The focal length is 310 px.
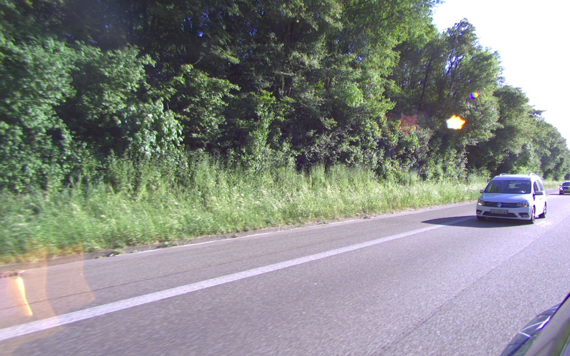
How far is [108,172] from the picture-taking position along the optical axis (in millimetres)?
9985

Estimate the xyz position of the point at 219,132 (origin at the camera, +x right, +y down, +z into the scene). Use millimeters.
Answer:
(-3335, -2200, 15708)

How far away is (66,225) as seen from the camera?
21.4 ft

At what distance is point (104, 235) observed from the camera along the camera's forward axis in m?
6.73

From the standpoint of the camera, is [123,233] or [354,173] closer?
[123,233]

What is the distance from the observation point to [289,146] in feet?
62.4

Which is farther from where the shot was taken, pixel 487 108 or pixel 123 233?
pixel 487 108

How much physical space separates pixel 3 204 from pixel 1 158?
1.86 metres

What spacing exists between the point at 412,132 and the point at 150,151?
20310mm

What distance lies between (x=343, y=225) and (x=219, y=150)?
8458 millimetres

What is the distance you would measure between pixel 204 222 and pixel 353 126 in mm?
14089

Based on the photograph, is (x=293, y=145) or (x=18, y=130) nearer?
(x=18, y=130)

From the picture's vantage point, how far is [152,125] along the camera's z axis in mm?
10936

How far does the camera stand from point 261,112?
14.1 metres

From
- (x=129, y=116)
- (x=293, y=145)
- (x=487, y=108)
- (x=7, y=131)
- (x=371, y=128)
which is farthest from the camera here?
(x=487, y=108)

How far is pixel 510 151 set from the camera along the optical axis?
44.0 metres

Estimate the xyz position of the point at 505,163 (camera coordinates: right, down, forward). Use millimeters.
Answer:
(30666, -1894, 44032)

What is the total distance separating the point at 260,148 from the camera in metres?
14.6

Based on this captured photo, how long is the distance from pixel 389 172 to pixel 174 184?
15.8 m

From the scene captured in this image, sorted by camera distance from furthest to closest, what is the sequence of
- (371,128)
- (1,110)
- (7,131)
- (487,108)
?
(487,108) > (371,128) > (7,131) > (1,110)

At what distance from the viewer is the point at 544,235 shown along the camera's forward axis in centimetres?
864

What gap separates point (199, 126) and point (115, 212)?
264 inches

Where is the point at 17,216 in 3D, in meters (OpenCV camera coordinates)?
(-5.51, 0.76, 6.29)
